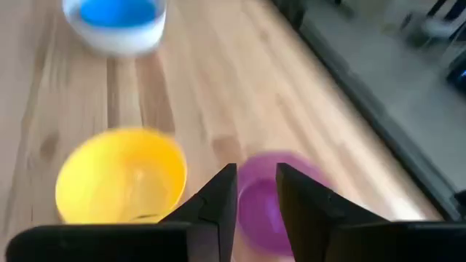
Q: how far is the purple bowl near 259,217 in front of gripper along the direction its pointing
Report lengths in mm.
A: 128
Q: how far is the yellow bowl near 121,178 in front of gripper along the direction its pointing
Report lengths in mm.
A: 138
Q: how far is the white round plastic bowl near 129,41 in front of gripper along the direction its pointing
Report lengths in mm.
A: 318
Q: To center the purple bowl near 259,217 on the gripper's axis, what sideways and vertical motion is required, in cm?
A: 1.8 right and 13.5 down
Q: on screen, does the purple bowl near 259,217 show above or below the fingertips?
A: below
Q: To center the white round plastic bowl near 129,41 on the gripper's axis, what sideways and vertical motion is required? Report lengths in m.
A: 0.186 left and 0.061 up
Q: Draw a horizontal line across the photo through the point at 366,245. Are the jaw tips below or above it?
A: above
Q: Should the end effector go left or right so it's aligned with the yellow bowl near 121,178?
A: left
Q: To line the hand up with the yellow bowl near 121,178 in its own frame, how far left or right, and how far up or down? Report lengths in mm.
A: 142 left and 90 down
